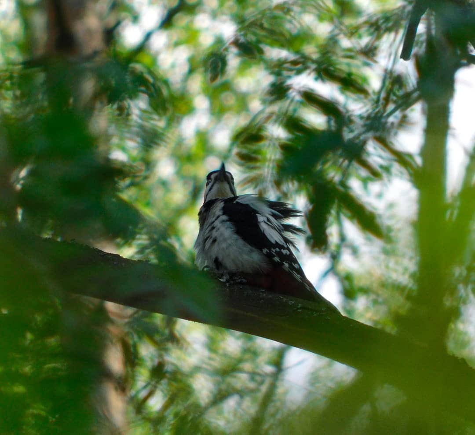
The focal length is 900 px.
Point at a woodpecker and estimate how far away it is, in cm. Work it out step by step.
Location: (250, 240)
Endpoints: (205, 190), (331, 308)
Apparent span = sqrt((331 - 205)^2 + (308 - 190)^2) = 173 px
True span ≈ 18.0 cm
Distance from the camera = focal length * true span / apparent span = 900 * 18.0 / 173 = 93.6 cm
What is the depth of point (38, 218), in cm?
56.7
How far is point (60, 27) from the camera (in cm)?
130.2
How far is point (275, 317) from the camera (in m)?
0.723
